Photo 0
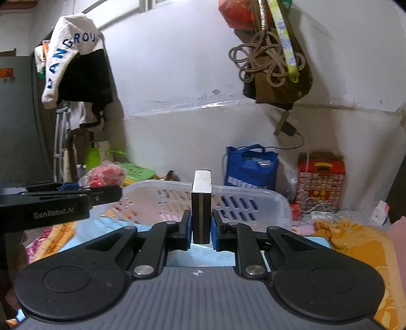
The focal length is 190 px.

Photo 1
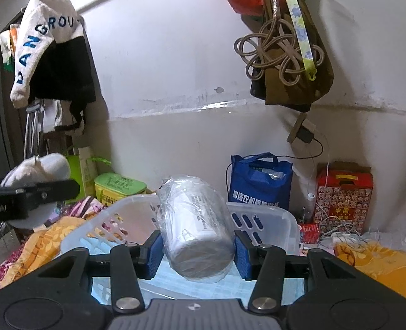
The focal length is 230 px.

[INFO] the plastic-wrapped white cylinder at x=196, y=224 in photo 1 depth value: 11.7 cm.
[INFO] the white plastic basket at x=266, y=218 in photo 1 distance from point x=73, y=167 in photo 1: 107.7 cm.
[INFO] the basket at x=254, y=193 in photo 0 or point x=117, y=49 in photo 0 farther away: Point x=117, y=49 in photo 0.
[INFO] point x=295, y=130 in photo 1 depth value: 86.9 cm.
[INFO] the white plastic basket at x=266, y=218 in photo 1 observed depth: 31.0 cm.
